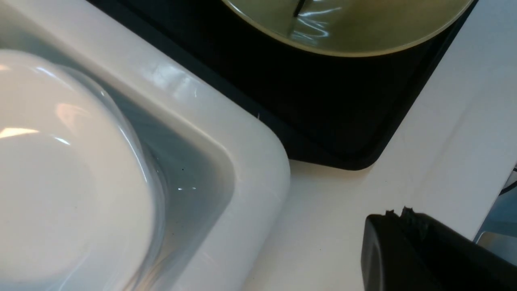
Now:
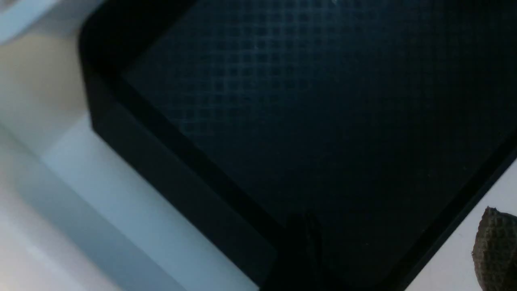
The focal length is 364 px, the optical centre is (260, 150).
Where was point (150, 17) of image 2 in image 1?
out of view
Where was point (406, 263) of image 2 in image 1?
[386, 126]
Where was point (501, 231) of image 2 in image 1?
on the gripper
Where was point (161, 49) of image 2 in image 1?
out of view
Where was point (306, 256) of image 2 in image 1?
on the gripper
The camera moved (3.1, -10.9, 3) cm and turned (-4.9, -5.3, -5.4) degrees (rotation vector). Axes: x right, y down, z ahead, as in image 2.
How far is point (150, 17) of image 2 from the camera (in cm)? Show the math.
In image 1: out of view, so can't triangulate
Estimated depth ≈ 27.1 cm
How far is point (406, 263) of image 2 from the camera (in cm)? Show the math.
In image 1: (386, 126)
Lens distortion: small
Corrected for the turn = (386, 126) rotated by (4.9, 5.3, 5.4) degrees = (430, 107)
Parallax in y = 107 - 263 = -156 px
Pixels from centre = 107 - 150 = -43 px
Depth = (focal length * move down - pixels from centre * move ahead) / parallax = (364 * (-10.9) - (-43) * 3) / (-156) = (-3967.6 - (-129)) / (-156) = -3838.6 / (-156) = 24.6 cm
